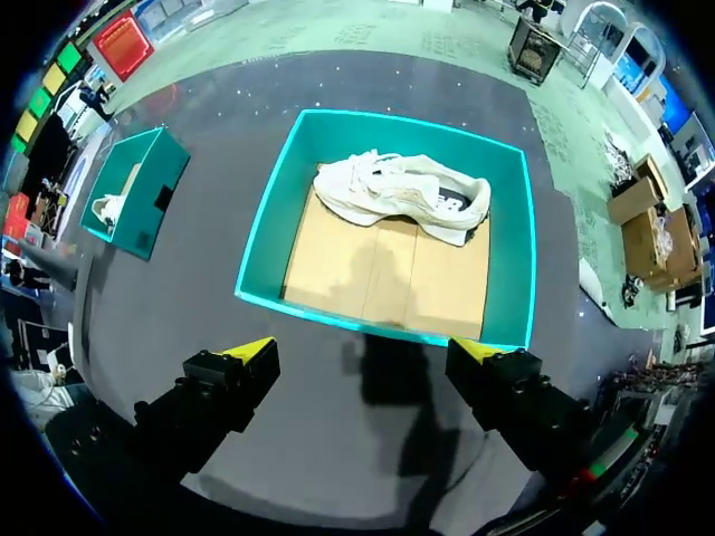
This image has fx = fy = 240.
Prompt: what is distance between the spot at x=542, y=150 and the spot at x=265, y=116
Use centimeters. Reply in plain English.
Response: About 75.5 cm apart.

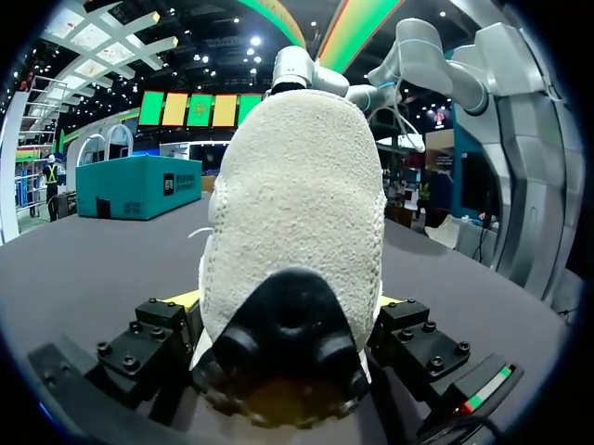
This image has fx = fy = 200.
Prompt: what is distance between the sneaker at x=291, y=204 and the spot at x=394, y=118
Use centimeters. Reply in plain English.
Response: About 296.0 cm apart.

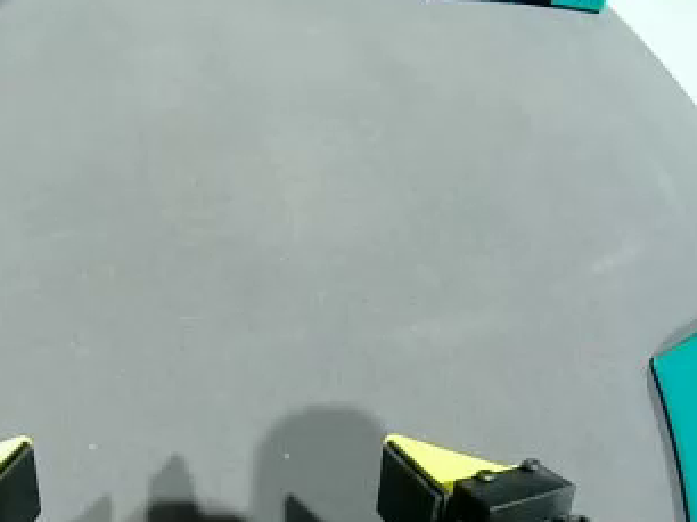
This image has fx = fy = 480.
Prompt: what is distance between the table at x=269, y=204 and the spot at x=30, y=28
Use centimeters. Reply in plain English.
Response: About 31.7 cm apart.

